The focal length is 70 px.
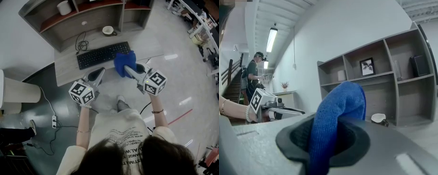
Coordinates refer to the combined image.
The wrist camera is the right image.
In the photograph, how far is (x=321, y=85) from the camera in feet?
2.367

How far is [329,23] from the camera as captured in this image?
0.752 m

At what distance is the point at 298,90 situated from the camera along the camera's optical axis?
1509 mm

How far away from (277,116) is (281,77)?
280.5 centimetres

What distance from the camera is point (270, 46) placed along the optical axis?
1.638 meters

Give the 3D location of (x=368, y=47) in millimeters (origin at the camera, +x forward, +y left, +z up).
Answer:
(428, -290, 277)

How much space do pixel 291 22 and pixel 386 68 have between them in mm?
2437

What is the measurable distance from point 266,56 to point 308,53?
3.186 m

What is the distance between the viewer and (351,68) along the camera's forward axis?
0.602 m

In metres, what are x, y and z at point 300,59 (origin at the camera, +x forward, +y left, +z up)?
(1.341, 0.590, 0.585)

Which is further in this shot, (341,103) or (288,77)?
(288,77)

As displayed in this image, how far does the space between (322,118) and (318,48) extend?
1.074m

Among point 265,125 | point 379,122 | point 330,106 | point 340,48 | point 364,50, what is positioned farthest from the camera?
point 340,48

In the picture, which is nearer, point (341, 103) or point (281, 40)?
point (341, 103)

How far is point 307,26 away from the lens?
3.562 feet

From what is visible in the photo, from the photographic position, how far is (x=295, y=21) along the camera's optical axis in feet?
4.484

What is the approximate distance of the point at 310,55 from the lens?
1.101 m
